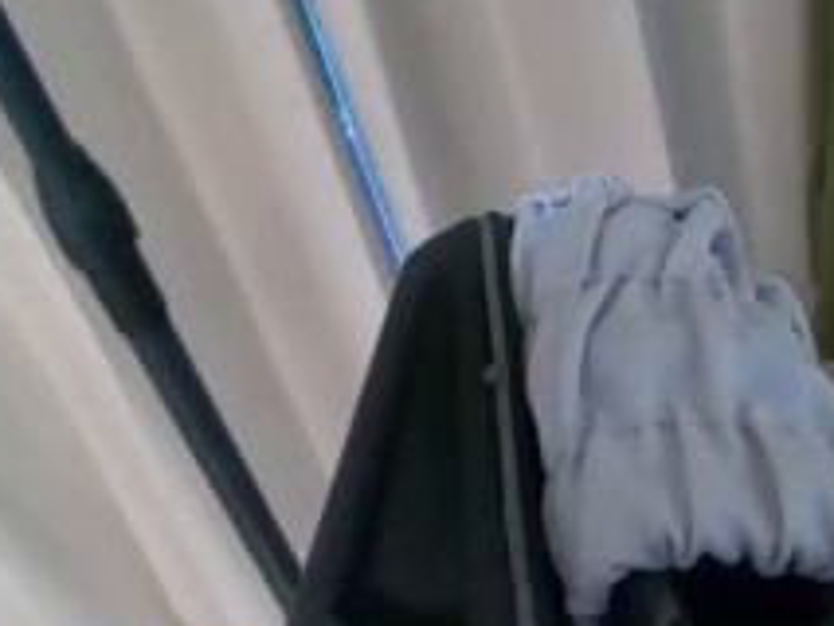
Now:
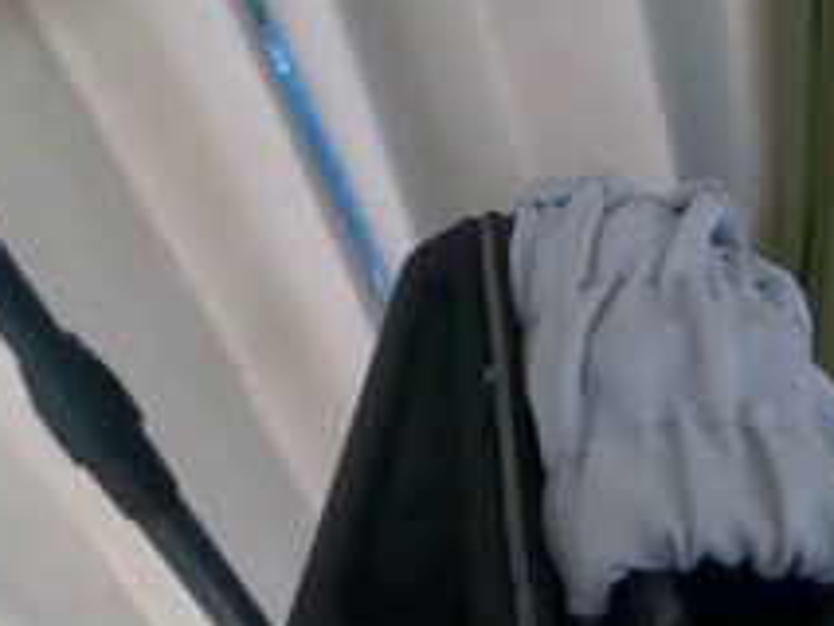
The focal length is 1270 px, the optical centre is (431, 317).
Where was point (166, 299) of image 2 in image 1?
[182, 220]
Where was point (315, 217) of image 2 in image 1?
[321, 141]
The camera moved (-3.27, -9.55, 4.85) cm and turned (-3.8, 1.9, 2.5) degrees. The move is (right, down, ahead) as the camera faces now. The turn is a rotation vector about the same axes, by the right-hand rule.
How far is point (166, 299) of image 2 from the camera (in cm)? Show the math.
Match in image 1: (182, 220)
Lens distortion: small
With the camera's turn undone = (182, 220) rotated by (3.8, -1.9, -2.5) degrees = (130, 146)
Parallax in y = 146 - 299 = -153 px
Pixels from centre = 146 - 317 = -171 px
Depth = (focal length × move down - pixels from centre × move ahead) / parallax = (1270 × (-9.55) - (-171) × 4.85) / (-153) = (-12128.5 - (-829.35)) / (-153) = -11299.15 / (-153) = 73.9 cm
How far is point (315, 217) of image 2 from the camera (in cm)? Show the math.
Match in image 1: (321, 141)
Lens distortion: small
With the camera's turn undone = (321, 141) rotated by (3.8, -1.9, -2.5) degrees = (267, 59)
Parallax in y = 59 - 217 = -158 px
Pixels from centre = 59 - 317 = -258 px
Depth = (focal length × move down - pixels from centre × move ahead) / parallax = (1270 × (-9.55) - (-258) × 4.85) / (-158) = (-12128.5 - (-1251.3)) / (-158) = -10877.2 / (-158) = 68.8 cm
